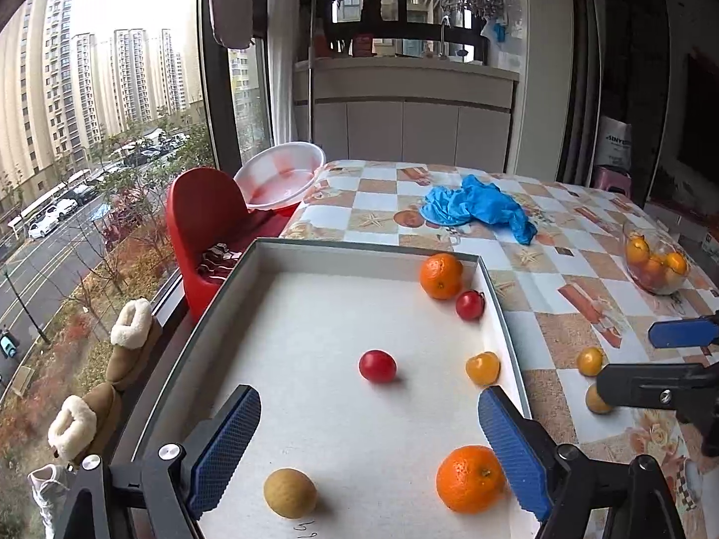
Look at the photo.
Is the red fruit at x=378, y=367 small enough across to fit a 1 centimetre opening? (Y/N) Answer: N.
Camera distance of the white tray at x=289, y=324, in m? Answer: 0.235 metres.
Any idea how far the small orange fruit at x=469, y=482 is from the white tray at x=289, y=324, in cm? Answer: 17.2 centimetres.
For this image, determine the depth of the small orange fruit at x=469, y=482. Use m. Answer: 0.121 metres.
